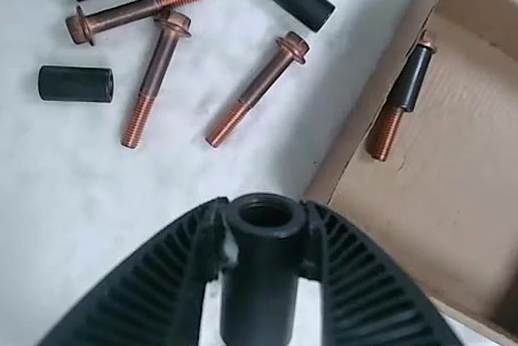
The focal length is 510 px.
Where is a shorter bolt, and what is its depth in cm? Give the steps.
Pixel: (404, 94)
Edge pixels: (375, 159), (429, 40)
Size in pixels = sqrt((429 - 375)**2 + (159 - 40)**2) = 131 px
Actual size ~ 7.0 cm
Depth = focal length * actual size / size in pixels = 510 * 7.0 / 131 = 27.3 cm
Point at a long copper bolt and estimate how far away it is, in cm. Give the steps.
Pixel: (292, 48)
Edge pixels: (208, 134), (302, 39)
Size in pixels = sqrt((302 - 208)**2 + (134 - 39)**2) = 134 px
Actual size ~ 7.2 cm
Depth = focal length * actual size / size in pixels = 510 * 7.2 / 134 = 27.4 cm
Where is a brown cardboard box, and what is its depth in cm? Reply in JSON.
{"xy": [497, 197], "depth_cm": 30.7}
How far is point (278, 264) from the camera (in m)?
0.120
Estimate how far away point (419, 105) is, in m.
0.298
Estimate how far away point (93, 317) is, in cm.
9.0
